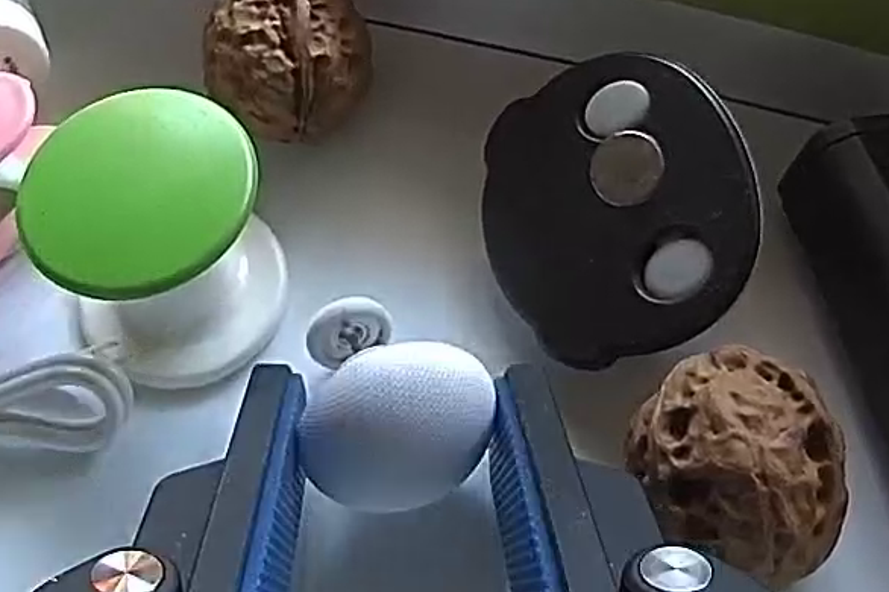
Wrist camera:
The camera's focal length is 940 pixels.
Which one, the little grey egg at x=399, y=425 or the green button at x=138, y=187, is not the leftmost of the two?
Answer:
the little grey egg
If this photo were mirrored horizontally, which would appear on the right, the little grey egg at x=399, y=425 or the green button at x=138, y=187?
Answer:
the green button
